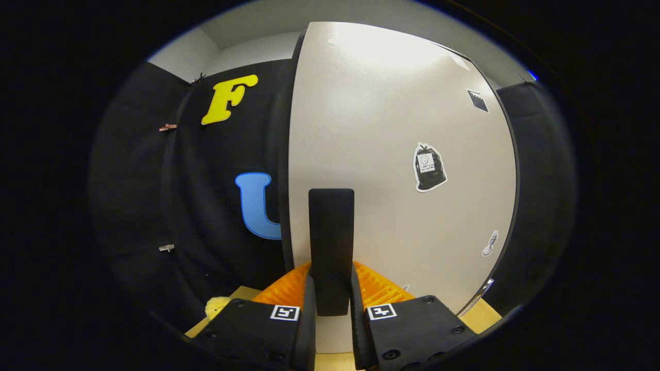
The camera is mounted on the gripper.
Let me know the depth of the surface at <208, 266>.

It's roughly 58.9 cm from the lens.

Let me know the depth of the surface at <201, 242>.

It's roughly 57.8 cm from the lens.

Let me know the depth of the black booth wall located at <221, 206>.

It's roughly 58.2 cm from the lens.

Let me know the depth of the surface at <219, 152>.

It's roughly 57.4 cm from the lens.

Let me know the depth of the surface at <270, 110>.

It's roughly 58.9 cm from the lens.

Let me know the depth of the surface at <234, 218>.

It's roughly 58.8 cm from the lens.

